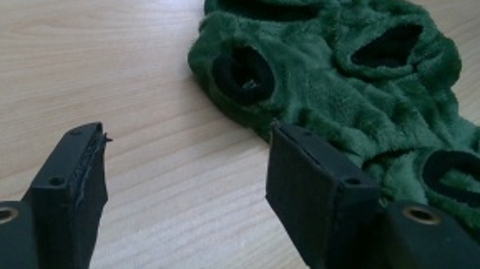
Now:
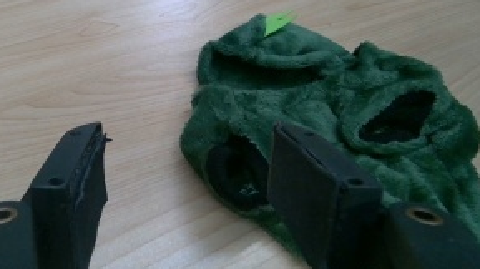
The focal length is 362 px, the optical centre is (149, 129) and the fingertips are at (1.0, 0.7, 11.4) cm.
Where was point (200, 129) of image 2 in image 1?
[206, 46]
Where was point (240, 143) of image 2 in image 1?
[243, 52]
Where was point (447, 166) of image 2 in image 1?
[429, 91]
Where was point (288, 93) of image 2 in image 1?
[288, 26]
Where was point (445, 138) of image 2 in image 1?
[429, 65]
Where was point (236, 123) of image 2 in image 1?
[240, 37]
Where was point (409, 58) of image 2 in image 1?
[400, 0]
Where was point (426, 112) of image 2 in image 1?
[413, 42]
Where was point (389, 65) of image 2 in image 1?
[382, 6]
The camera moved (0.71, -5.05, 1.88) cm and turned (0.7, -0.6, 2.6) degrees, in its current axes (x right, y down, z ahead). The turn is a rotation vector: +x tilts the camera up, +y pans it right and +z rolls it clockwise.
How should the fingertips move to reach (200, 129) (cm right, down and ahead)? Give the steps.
Match in image 1: (206, 46)
Lens distortion: small
With the camera's turn undone = (206, 46) rotated by (-0.7, 0.6, -2.6) degrees = (206, 48)
Shift in y = 48 - 129 = -81 px
Pixels from centre = 48 - 129 = -81 px
Depth = (focal length * move down - pixels from centre * move ahead) / shift = (362 * (-5.05) - (-81) * 1.88) / (-81) = (-1828.1 - (-152.28)) / (-81) = -1675.82 / (-81) = 20.7 cm
Right of the camera = (x - centre x) * depth / focal length = (200 - 149) * 20.7 / 362 = 2.9 cm
Down from the camera = (y - centre y) * depth / focal length = (129 - 129) * 20.7 / 362 = 0.0 cm
From the fingertips = (right, down, depth) - fingertips = (2.9, 0.0, 20.7) - (1.0, 0.7, 11.4) = (1.9, -0.7, 9.3) cm
Is that point where the fingertips would close? no
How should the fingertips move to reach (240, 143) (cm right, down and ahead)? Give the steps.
Match in image 1: (243, 52)
Lens distortion: small
With the camera's turn undone = (243, 52) rotated by (-0.7, 0.6, -2.6) degrees = (243, 52)
Shift in y = 52 - 143 = -91 px
Pixels from centre = 52 - 129 = -77 px
Depth = (focal length * move down - pixels from centre * move ahead) / shift = (362 * (-5.05) - (-77) * 1.88) / (-91) = (-1828.1 - (-144.76)) / (-91) = -1683.34 / (-91) = 18.5 cm
Right of the camera = (x - centre x) * depth / focal length = (240 - 149) * 18.5 / 362 = 4.7 cm
Down from the camera = (y - centre y) * depth / focal length = (143 - 129) * 18.5 / 362 = 0.7 cm
From the fingertips = (right, down, depth) - fingertips = (4.7, 0.7, 18.5) - (1.0, 0.7, 11.4) = (3.7, 0.0, 7.1) cm
Is that point where the fingertips would close? no
